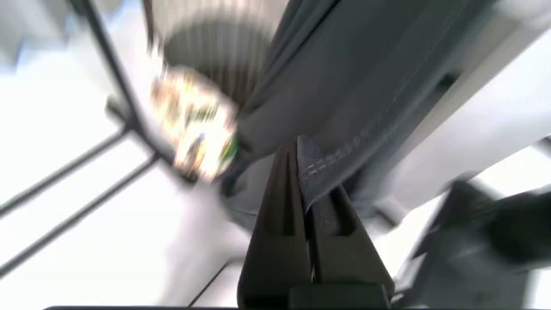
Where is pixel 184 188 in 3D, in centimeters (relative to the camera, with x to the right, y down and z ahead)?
(-26.7, 9.5, 83.7)

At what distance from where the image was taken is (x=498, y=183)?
3.159ft

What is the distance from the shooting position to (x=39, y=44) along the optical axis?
39.58 inches

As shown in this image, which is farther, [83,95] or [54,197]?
[83,95]

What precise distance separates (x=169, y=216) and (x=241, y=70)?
50.5 centimetres

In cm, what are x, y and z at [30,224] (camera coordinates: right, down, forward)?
(-63.6, 17.7, 72.3)

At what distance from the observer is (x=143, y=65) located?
1051mm

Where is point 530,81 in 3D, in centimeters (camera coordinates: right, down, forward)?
(36.7, -10.8, 39.9)

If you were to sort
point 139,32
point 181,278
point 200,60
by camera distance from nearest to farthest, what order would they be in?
point 181,278
point 200,60
point 139,32

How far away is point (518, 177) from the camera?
0.98m

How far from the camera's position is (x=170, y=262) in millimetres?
733

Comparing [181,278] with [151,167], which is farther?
[151,167]

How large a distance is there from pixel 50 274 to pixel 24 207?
0.661 feet

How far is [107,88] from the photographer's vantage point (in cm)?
97.7

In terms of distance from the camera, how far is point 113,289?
680mm

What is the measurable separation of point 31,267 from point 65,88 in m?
0.59

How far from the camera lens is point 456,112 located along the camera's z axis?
1.641 feet

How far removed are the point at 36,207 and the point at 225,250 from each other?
518mm

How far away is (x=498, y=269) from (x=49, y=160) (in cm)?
106.2

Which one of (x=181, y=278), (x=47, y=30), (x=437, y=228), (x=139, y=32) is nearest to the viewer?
(x=437, y=228)

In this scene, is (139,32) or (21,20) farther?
(139,32)

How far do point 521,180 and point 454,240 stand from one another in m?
0.89

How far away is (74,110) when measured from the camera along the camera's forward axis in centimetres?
91.4
